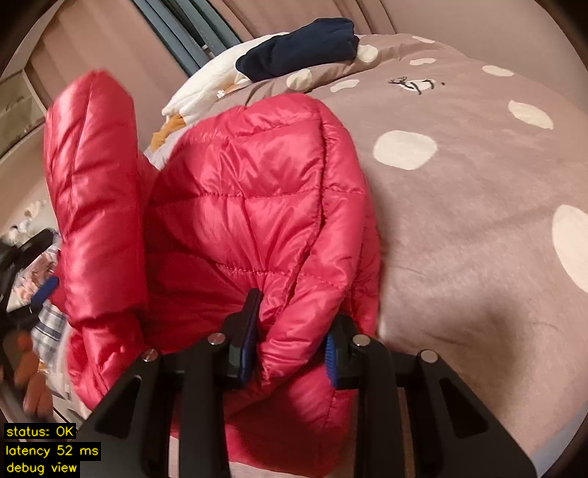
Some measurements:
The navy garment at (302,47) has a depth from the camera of 16.1 inches.
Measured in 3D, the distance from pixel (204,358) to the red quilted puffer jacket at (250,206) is 3.2 inches.
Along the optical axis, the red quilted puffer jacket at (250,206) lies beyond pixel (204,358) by 2.3 inches.
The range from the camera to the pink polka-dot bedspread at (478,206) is 4.6 inches.
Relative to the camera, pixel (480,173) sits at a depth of 5.1 inches.
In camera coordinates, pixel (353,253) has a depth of 3.7 inches.
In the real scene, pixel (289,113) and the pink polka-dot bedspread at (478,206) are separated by 5.5 inches, point to point.
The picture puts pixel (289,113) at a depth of 4.5 inches.
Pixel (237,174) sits 4.9 inches from the camera.
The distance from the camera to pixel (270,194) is 4.7 inches.
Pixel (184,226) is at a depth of 5.4 inches.
